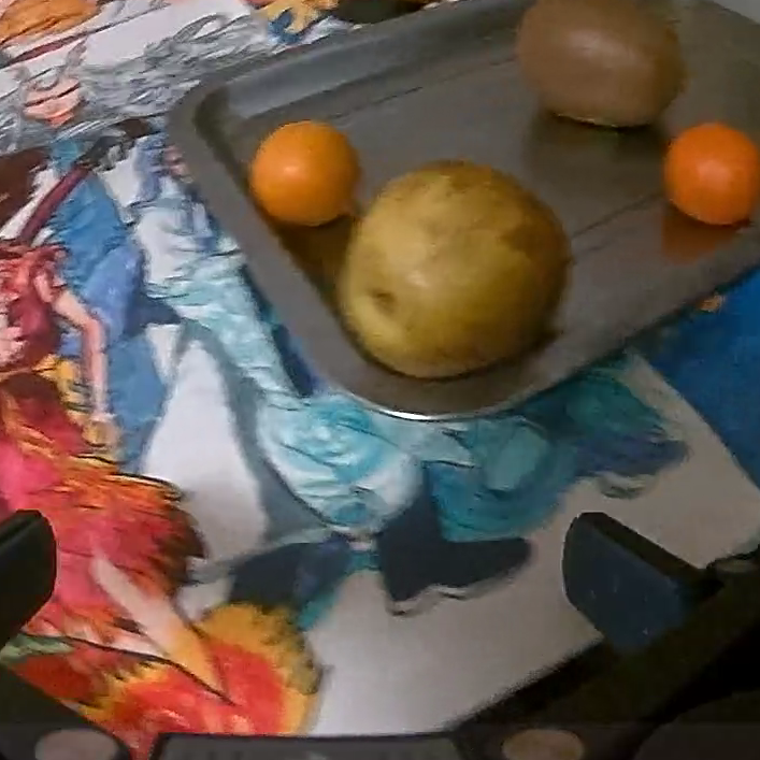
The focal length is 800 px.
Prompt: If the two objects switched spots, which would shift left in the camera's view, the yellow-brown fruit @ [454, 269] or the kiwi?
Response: the kiwi

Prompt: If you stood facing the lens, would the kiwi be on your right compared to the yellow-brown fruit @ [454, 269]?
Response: no

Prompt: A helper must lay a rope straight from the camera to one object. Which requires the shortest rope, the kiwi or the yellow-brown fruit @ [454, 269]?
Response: the yellow-brown fruit

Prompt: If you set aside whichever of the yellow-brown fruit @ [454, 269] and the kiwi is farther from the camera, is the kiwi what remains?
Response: no

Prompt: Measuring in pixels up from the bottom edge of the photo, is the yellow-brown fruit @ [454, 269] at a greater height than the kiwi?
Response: no

